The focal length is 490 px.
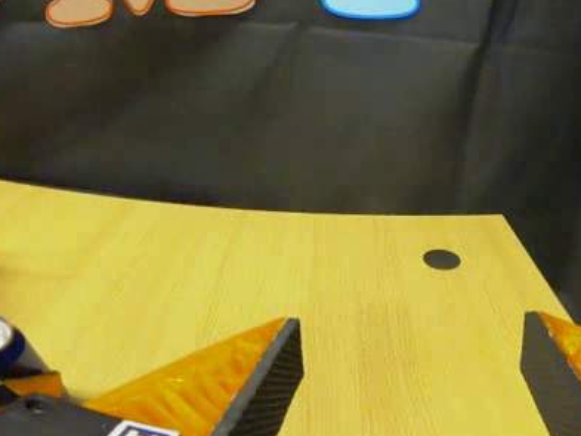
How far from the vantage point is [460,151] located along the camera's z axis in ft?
2.582

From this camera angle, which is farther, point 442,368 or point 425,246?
point 425,246

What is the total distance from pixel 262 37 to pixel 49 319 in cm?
54.5

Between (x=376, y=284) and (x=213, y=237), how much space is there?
0.866ft

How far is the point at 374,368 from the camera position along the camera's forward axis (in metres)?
0.489

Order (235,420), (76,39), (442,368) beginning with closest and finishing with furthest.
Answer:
(235,420), (442,368), (76,39)

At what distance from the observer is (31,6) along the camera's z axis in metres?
0.677

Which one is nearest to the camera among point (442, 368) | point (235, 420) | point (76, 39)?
point (235, 420)

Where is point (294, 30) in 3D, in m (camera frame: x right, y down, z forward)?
(-0.001, -0.319, 0.687)

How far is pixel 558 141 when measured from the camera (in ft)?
2.531

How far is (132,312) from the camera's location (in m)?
0.563

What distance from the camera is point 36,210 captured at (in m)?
0.775

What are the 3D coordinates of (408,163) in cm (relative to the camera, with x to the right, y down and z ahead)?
(20.0, -10.5, 80.2)

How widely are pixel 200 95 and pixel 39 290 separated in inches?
16.63

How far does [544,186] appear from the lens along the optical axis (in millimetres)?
823

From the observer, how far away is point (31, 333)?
0.496 m

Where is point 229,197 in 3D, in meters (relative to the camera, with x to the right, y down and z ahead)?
(-0.106, -0.040, 0.847)

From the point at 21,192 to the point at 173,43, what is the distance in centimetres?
44.4

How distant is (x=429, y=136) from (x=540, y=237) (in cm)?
35.5

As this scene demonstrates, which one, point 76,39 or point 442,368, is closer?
point 442,368

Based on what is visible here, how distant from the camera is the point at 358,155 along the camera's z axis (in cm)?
79.7

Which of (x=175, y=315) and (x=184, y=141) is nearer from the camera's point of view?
(x=175, y=315)

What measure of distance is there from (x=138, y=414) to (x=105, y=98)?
30.14 inches
